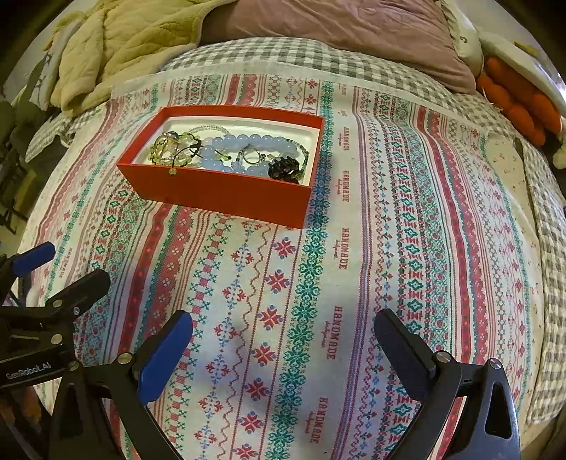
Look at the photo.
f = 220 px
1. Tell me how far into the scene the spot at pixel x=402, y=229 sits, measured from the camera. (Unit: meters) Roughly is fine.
That's 0.19 m.
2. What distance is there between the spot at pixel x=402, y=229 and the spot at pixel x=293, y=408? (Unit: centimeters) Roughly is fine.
My estimate is 18 cm.
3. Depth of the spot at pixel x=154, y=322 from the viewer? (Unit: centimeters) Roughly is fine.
15 cm from the camera.
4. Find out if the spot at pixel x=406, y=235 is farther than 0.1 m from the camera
yes
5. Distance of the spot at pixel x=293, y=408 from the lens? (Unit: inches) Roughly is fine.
I'd say 5 in.
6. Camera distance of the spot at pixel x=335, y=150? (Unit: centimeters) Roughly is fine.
That's 23 cm.
